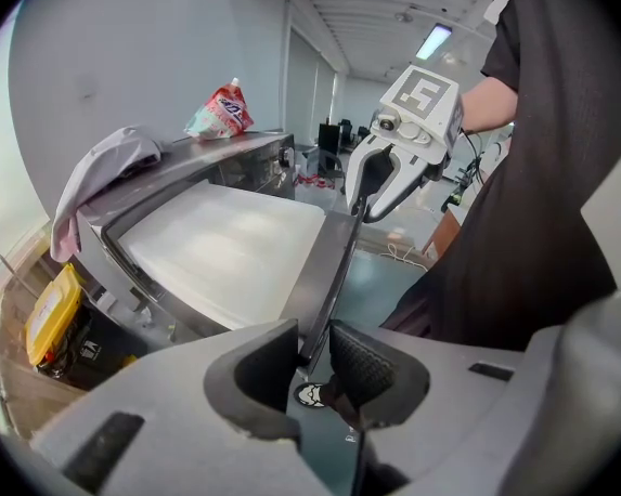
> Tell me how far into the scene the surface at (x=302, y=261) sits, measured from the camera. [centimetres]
15.7 cm
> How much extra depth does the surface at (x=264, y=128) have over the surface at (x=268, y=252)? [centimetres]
143.5 cm
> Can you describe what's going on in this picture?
Two grippers, one of them held by a person in dark clothes, are at the edge of an open, door-like panel on a grey appliance in a bright indoor room.
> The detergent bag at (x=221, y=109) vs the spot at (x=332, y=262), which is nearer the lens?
the spot at (x=332, y=262)
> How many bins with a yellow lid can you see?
There is one bin with a yellow lid.
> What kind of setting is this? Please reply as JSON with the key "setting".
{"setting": "indoor room"}
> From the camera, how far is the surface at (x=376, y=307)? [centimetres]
105.8 cm
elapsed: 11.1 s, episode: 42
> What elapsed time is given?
The elapsed time given is 11.1 s.
